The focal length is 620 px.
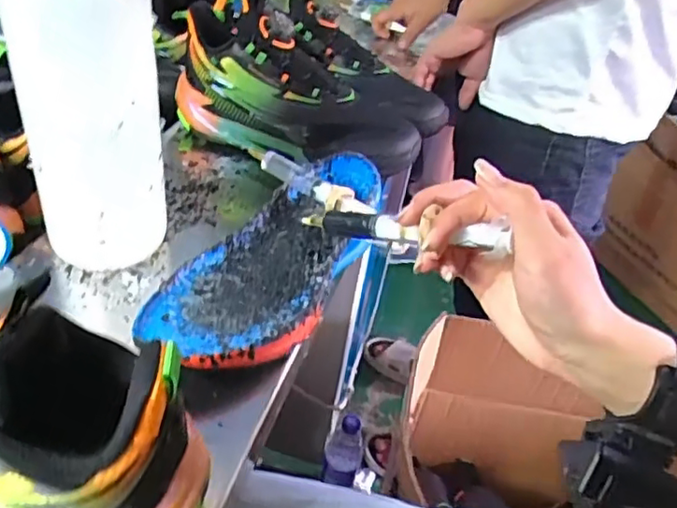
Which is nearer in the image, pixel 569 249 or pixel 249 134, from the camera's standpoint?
pixel 569 249

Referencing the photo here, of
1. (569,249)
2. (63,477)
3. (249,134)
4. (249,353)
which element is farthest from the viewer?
(249,134)

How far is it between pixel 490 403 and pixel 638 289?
1.031 m

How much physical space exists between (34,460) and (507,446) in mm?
940

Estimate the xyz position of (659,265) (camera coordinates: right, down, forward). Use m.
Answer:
(0.838, 0.029, 1.699)

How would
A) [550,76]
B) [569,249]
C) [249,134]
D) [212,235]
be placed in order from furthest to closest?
[550,76] → [249,134] → [212,235] → [569,249]

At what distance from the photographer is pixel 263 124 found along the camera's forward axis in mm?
594

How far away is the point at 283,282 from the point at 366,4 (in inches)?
28.12

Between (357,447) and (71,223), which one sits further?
(357,447)

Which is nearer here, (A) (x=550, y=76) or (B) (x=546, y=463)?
(A) (x=550, y=76)

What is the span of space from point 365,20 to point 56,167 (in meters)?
0.697

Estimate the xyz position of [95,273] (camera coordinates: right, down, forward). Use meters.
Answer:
(-0.186, 0.015, 0.458)

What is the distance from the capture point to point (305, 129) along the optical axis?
1.905ft

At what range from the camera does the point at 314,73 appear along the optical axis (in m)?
0.591

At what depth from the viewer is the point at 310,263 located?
46.9cm

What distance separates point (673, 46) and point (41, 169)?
65.5cm

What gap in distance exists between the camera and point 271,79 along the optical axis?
579mm

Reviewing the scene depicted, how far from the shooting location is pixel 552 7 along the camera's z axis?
26.62 inches

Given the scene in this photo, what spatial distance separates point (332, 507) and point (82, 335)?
0.213 metres

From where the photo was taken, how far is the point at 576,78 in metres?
0.703

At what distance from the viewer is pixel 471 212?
343 mm

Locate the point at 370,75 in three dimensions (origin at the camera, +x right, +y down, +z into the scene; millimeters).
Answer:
(33, -189, 658)

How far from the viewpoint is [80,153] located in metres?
0.401
